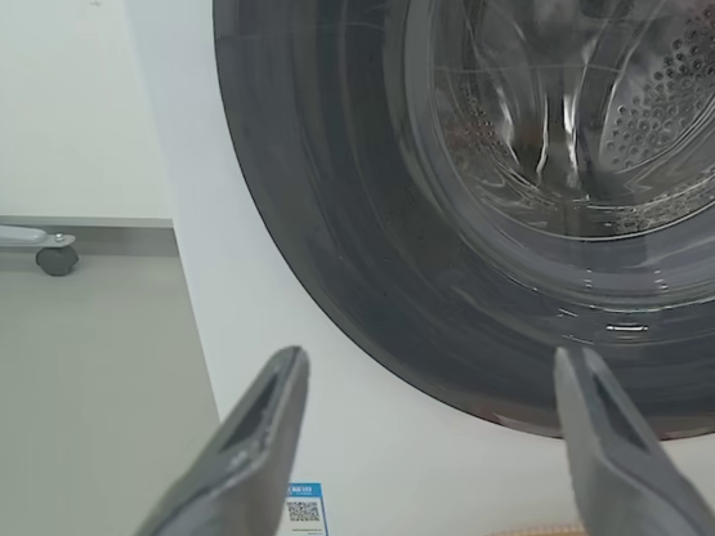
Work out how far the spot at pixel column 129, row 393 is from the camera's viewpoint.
about 89.4 centimeters
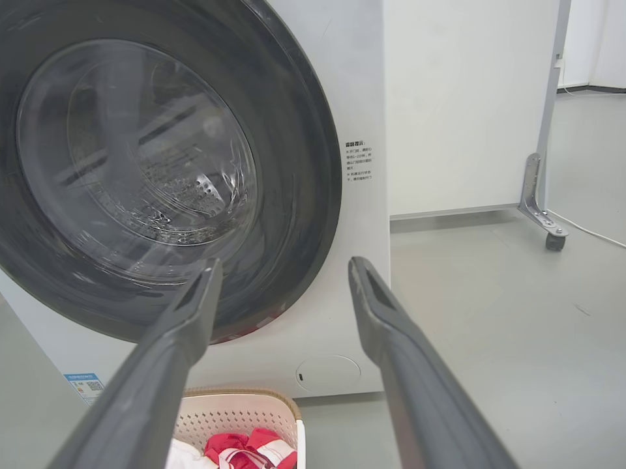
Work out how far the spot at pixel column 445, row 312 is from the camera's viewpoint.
about 78.8 centimeters
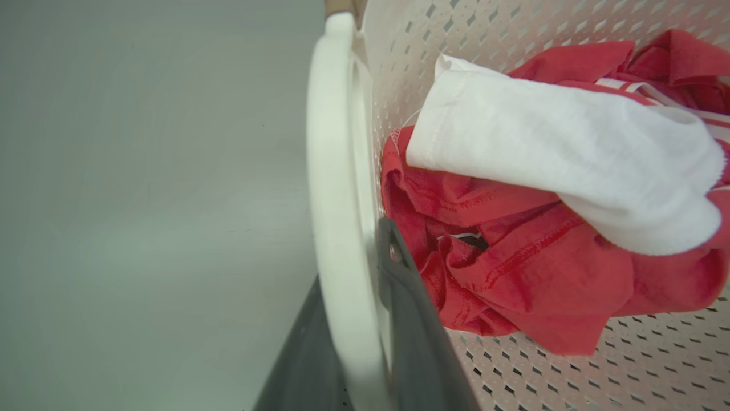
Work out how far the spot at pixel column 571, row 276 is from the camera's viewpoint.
about 15.0 centimeters
